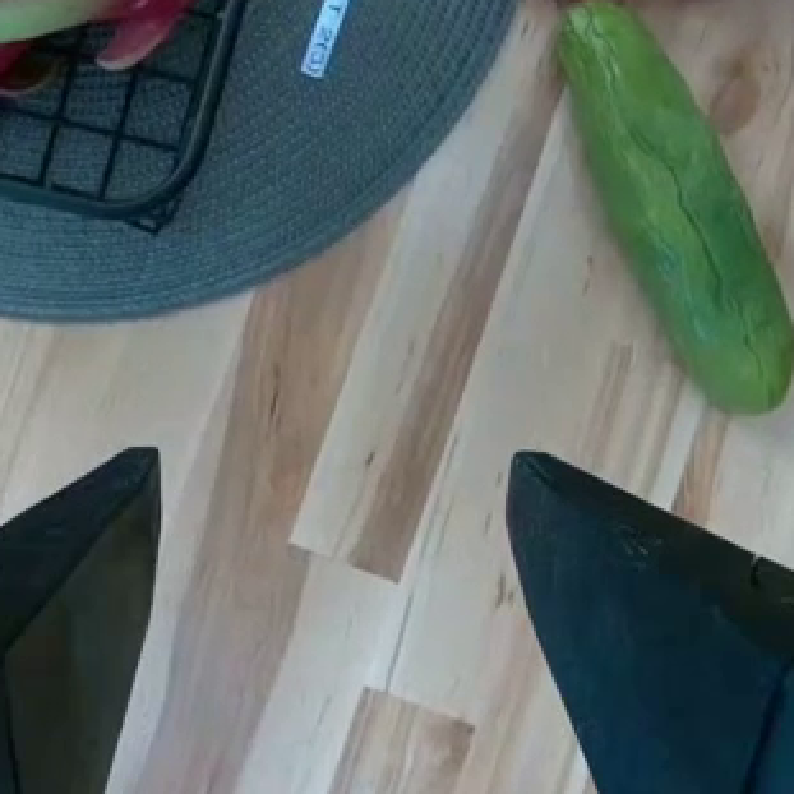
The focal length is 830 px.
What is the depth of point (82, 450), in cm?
31.7
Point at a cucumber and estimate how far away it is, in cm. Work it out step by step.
Pixel: (659, 164)
Opposite edges: (582, 3), (768, 409)
Span in pixels = √((768 - 582)² + (409 - 3)²) = 447 px
Real span ≈ 16.2 cm
Depth = focal length × real span / span in pixels = 830 × 16.2 / 447 = 30.1 cm
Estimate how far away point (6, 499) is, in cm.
31.6
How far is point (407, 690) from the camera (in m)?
0.30
